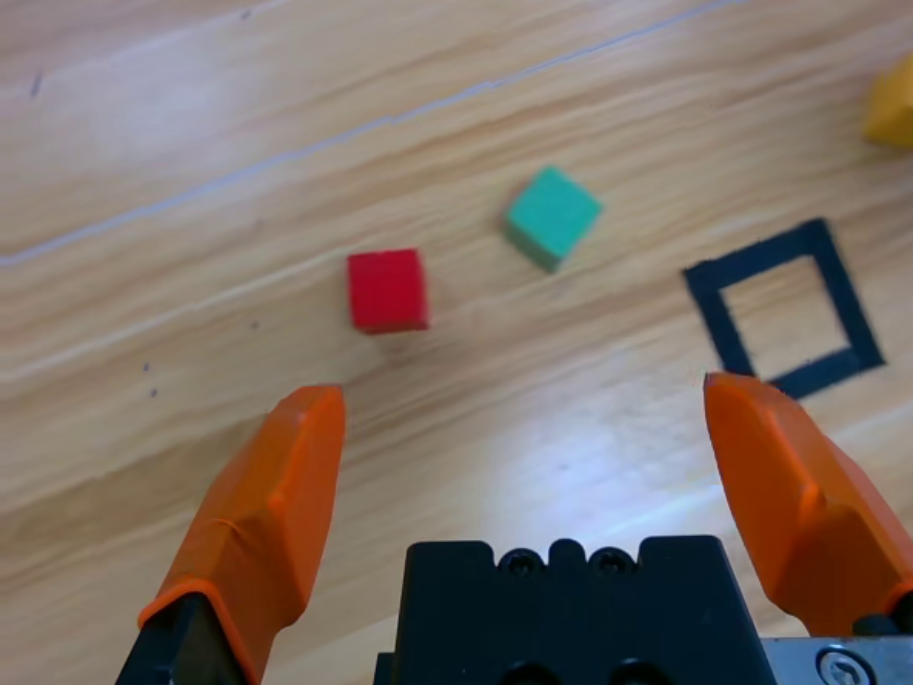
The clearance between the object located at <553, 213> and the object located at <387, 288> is 2.0 inches.
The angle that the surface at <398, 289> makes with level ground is 1°.
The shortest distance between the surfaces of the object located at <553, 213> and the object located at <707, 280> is 2.8 inches.
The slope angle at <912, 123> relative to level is 89°.
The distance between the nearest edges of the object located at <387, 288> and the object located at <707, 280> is 6.4 inches.
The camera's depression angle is 83°.
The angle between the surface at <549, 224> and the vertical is 88°.
